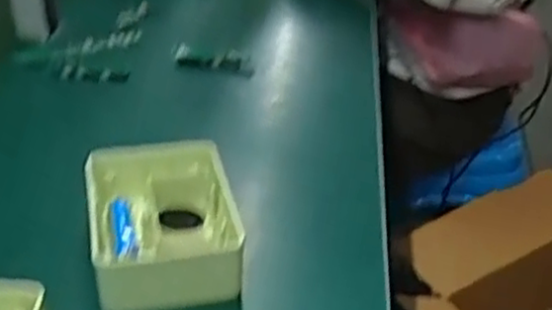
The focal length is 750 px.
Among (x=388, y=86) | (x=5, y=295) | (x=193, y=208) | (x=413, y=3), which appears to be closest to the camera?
(x=5, y=295)

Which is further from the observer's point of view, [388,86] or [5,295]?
[388,86]

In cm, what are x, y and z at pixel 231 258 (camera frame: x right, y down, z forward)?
(-3.1, 7.3, 52.7)

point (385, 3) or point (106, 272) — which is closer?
point (106, 272)

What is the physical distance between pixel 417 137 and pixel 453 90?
10.6cm

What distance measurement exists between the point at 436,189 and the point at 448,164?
0.159ft

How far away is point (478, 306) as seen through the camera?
1.122 metres

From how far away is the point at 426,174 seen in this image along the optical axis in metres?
1.242

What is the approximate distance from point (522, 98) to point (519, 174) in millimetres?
167

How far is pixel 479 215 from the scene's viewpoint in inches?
46.12

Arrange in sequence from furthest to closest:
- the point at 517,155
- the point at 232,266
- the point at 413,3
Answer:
1. the point at 517,155
2. the point at 413,3
3. the point at 232,266

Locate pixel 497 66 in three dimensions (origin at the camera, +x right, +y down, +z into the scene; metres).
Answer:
(0.325, -0.129, 1.117)

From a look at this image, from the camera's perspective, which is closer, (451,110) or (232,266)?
(232,266)

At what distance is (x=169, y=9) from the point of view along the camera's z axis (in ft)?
4.413

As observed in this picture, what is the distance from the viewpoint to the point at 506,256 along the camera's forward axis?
1.180 m

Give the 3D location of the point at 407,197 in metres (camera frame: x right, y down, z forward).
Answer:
(0.219, 0.071, 1.265)

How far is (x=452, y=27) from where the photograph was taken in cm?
106.9

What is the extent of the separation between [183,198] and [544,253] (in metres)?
0.697

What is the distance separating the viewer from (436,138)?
124.4 centimetres

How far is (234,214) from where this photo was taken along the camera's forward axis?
55.0 centimetres

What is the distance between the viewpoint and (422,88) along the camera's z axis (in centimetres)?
117.1

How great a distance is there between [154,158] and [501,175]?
2.637ft

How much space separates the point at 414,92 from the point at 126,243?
719mm
